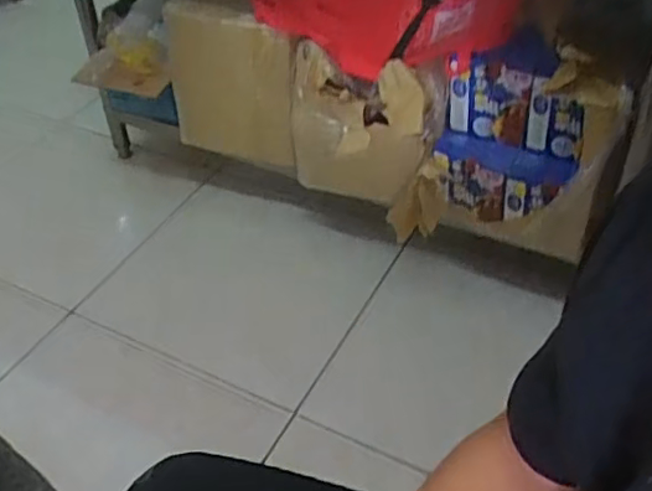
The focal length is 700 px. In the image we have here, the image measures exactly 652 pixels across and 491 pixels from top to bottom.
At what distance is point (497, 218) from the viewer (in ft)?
4.528

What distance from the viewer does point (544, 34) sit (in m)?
1.362

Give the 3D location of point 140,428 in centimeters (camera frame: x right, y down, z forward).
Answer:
(-35.2, 34.8, 132.0)

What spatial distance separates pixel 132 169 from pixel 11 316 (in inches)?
29.29

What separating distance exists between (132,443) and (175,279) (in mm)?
417

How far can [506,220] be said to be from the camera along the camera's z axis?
1.372 metres

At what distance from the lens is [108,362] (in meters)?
1.493

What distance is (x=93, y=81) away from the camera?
5.249 ft

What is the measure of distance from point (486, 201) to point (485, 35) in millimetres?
309

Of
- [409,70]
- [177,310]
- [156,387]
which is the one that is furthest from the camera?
[177,310]

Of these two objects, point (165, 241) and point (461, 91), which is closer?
point (461, 91)

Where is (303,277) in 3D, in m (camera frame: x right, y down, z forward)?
(-0.055, 0.075, 1.659)

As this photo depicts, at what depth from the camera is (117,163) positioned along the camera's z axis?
2305 millimetres

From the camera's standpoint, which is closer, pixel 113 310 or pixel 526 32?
pixel 526 32

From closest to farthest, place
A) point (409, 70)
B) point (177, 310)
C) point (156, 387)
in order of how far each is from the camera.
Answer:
point (409, 70) < point (156, 387) < point (177, 310)

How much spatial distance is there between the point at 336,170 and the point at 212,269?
36.4 centimetres

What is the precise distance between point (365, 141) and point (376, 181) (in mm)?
153

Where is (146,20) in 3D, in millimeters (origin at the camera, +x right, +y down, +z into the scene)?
(-400, -502, 1554)

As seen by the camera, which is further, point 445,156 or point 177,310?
point 177,310

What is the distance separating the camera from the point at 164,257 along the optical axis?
161.7 cm

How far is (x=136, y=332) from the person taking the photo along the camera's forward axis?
1591 millimetres

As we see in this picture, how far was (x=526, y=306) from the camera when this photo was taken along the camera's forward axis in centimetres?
153.4

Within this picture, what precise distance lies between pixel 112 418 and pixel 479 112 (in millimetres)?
906
